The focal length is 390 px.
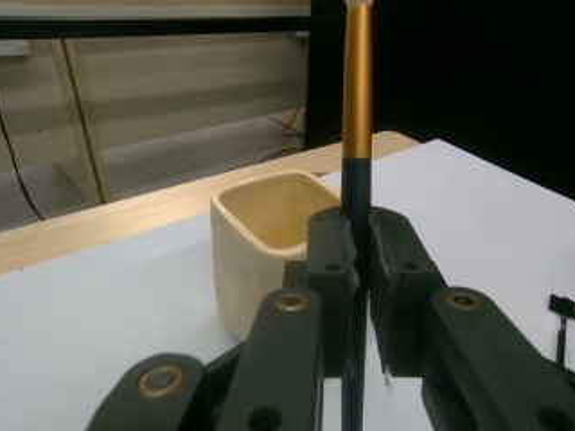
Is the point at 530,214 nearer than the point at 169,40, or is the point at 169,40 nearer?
the point at 530,214

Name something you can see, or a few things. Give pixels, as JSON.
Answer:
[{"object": "gold-handled brush", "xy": [356, 108]}]

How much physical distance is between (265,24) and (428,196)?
869 mm

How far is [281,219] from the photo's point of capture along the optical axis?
30.1 cm

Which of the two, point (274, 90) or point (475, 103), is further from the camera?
point (274, 90)

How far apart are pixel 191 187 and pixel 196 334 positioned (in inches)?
9.73

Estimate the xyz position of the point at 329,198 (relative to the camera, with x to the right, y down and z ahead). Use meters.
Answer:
(0.030, -0.012, 0.272)

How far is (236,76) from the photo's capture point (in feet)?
5.21

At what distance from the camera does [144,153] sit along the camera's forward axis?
1.76 m

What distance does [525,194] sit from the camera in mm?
509

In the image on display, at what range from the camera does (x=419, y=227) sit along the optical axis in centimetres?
43.2

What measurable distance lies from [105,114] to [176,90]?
0.865 ft

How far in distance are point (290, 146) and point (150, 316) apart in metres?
1.85

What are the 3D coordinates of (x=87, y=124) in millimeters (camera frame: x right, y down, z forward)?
(-653, -298, 1322)

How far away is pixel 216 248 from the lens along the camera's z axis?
25.9 centimetres

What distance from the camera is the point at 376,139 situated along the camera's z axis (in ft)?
2.22

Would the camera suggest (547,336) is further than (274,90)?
No

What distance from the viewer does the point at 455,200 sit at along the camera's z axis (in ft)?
1.59
